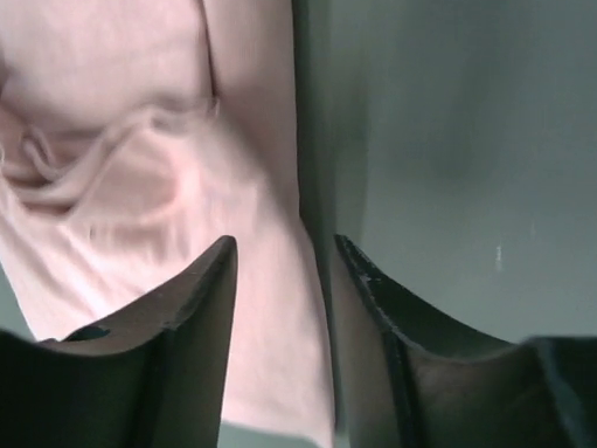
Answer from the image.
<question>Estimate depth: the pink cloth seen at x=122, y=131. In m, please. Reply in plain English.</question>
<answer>Looks like 0.178 m.</answer>
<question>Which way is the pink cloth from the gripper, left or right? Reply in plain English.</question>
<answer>Left for the pink cloth.</answer>
